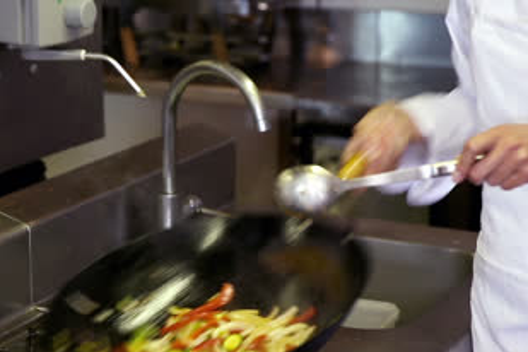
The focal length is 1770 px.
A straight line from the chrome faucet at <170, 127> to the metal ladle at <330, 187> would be 0.39 m long.
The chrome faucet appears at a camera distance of 2.47 m.
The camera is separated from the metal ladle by 2.15 m.
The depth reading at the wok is 2.24 m.
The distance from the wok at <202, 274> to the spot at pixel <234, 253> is 0.05 m.
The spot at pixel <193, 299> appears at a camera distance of 2.19 m.
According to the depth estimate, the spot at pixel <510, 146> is 2.03 m from the camera.
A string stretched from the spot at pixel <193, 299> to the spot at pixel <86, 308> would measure 0.17 m.
